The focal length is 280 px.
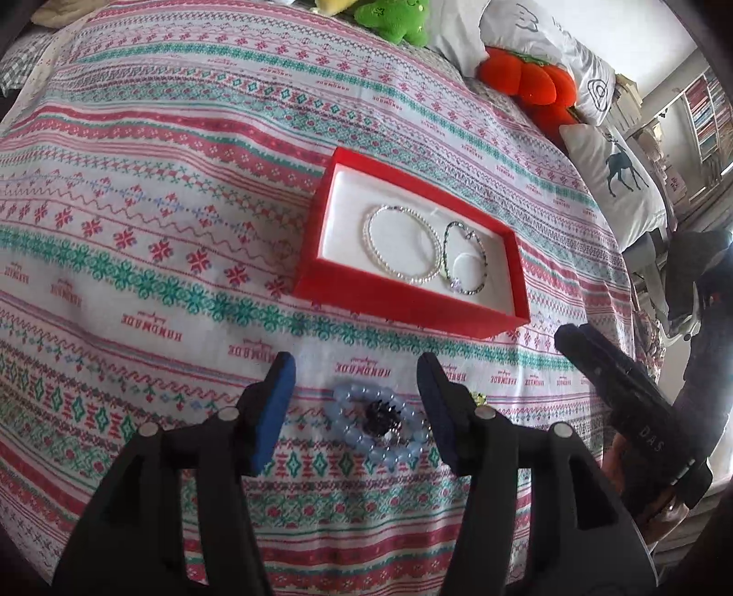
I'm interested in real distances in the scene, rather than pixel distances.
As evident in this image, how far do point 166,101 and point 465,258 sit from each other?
305 mm

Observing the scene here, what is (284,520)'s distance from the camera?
4.61 inches

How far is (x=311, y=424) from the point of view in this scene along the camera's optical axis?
157 mm

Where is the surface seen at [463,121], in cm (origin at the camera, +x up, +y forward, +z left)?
(24.7, 34.0, -16.1)

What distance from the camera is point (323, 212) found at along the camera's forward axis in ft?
0.508

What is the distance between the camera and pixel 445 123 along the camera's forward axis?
32.9cm

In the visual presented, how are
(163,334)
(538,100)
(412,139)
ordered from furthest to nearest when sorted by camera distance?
(538,100) > (412,139) > (163,334)

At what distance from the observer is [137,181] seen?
0.467ft

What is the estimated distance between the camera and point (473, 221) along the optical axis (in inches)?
8.91

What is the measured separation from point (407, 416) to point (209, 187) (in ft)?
0.706

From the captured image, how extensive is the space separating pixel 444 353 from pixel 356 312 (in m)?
0.077

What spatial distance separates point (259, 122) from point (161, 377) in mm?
209

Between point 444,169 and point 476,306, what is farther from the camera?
point 444,169

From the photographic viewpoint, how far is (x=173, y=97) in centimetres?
17.6

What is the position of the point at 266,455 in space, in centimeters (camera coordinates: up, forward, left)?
(-5.2, 7.5, 2.8)

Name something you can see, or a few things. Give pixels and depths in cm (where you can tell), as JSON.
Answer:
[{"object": "red jewelry box", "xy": [403, 312], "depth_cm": 18.9}, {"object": "white bead bracelet", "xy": [399, 243]}, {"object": "green bead bracelet", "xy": [467, 257]}, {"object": "pale blue bead bracelet", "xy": [367, 440]}]

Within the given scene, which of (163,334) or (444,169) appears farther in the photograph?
(444,169)

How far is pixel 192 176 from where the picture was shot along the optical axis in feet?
0.543
